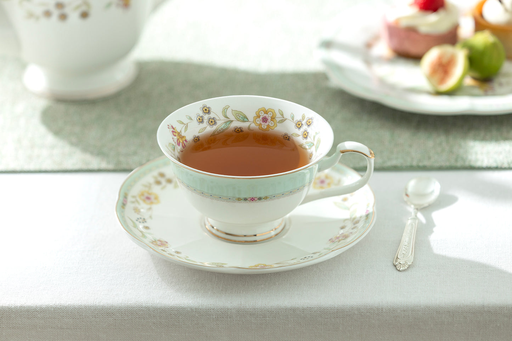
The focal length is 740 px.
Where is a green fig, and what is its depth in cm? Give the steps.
Pixel: (484, 55)
Opposite edges: (479, 30), (488, 79)
Size in the image = sqrt((488 - 479)**2 + (79 - 30)**2) = 50 px
Actual size ~ 3.8 cm
Distance = focal length * actual size / size in the image = 740 * 3.8 / 50 = 56.2 cm
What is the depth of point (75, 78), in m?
0.614
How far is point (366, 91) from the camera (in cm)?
56.2
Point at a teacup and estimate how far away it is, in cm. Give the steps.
Pixel: (253, 192)
Opposite edges: (163, 151), (371, 171)
Size in the image = sqrt((371 - 163)**2 + (171 - 151)**2) = 209 px
Actual size ~ 11.6 cm
Distance = focal length * actual size / size in the image = 740 * 11.6 / 209 = 41.1 cm
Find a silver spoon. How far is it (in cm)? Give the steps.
Pixel: (417, 200)
Opposite edges: (399, 270), (426, 177)
Size in the image = sqrt((426 - 399)**2 + (270 - 177)**2) = 97 px
Actual size ~ 5.9 cm
Distance = focal length * actual size / size in the image = 740 * 5.9 / 97 = 45.0 cm
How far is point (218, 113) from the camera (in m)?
0.437
